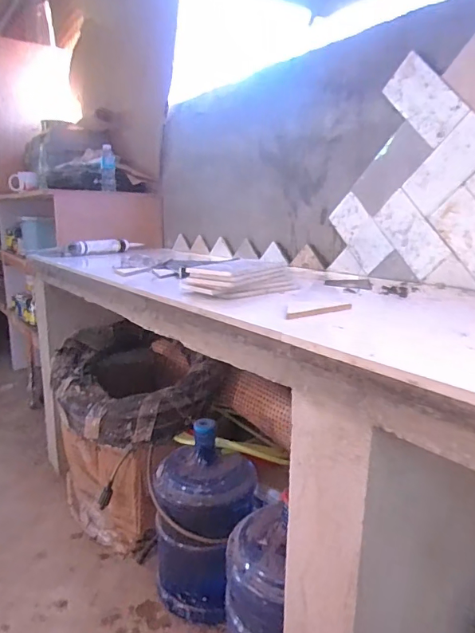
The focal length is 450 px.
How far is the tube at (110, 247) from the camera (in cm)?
166.4
